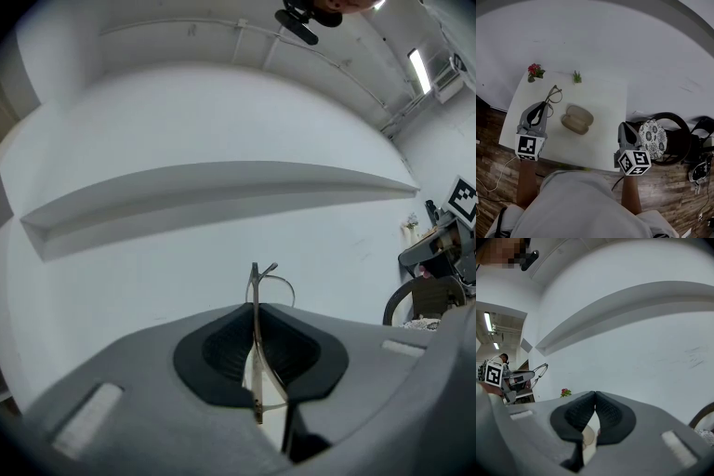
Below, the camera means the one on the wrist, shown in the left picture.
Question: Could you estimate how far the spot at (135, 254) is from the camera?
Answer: 18 inches

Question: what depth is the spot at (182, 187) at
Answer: 21 inches

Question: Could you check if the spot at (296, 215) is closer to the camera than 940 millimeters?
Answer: yes

